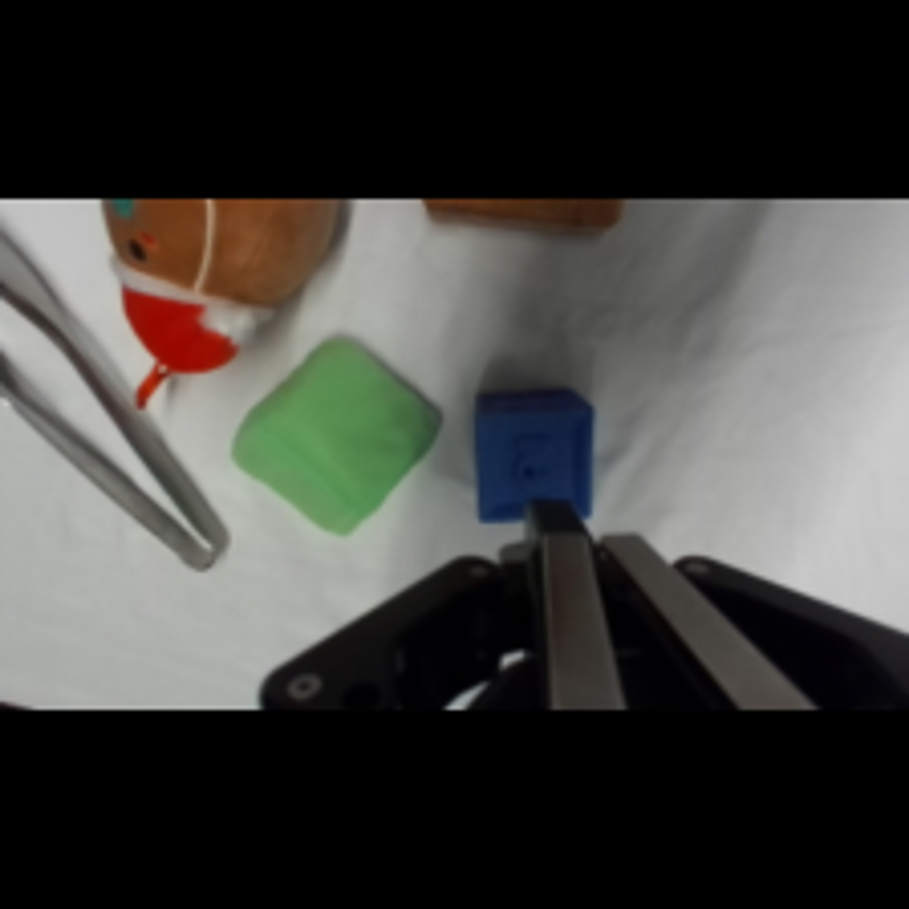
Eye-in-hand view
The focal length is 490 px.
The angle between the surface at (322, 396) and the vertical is 54°.
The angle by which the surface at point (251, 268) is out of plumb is 37°.
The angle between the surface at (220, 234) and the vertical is 60°.
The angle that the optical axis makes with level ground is 73°.
